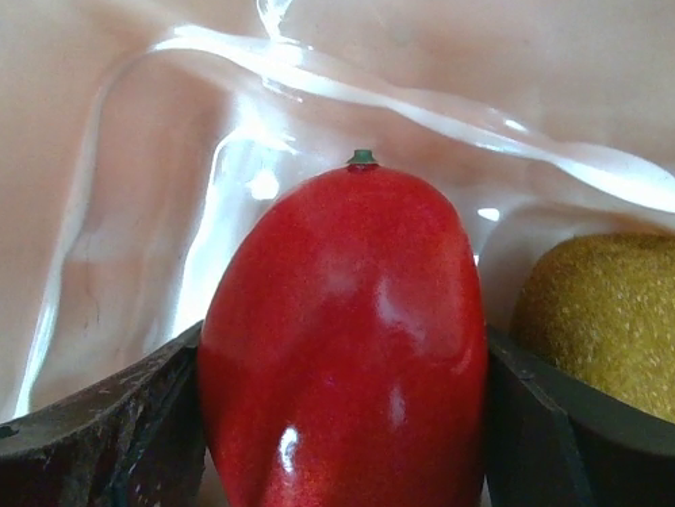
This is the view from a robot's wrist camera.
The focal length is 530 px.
Query: Can you estimate how far pixel (317, 371) is from pixel (106, 307)?
[1] 363 millimetres
[2] 181 millimetres
[3] 45 millimetres
[4] 90 millimetres
Result: 4
Query: How far off is pixel (76, 39) from pixel (585, 284)?
[1] 285 millimetres
[2] 146 millimetres
[3] 75 millimetres
[4] 557 millimetres
Result: 2
Query: What's the distance to pixel (317, 371) from the camera position?
[1] 313 millimetres
[2] 97 millimetres
[3] 212 millimetres
[4] 143 millimetres
Result: 2
